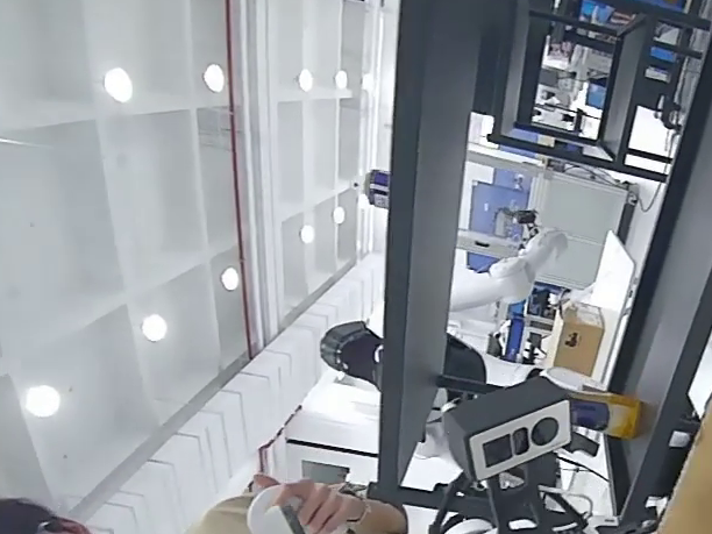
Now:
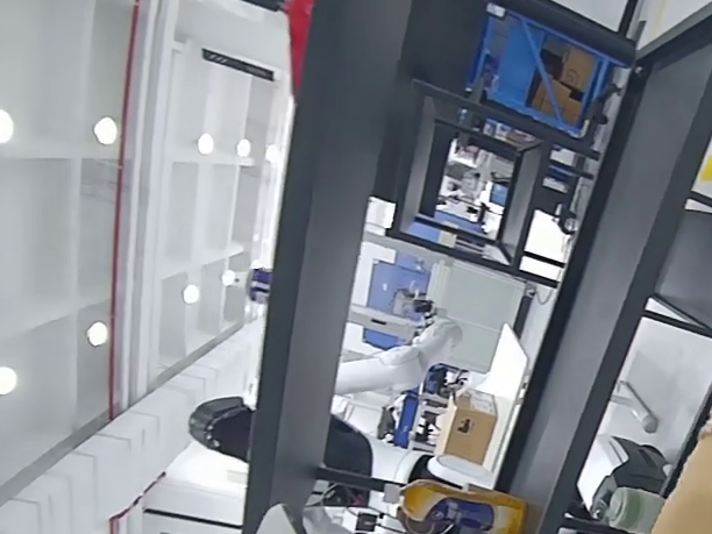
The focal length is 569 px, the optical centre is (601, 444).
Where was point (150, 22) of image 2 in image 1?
out of view
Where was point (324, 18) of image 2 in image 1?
out of view
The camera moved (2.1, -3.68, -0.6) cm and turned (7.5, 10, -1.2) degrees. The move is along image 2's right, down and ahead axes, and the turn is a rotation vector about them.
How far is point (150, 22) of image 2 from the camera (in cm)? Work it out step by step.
Match in image 1: out of view, so can't triangulate
Estimated depth: about 347.3 cm
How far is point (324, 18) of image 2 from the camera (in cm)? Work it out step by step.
Match in image 1: out of view, so can't triangulate
Estimated depth: about 39.6 cm
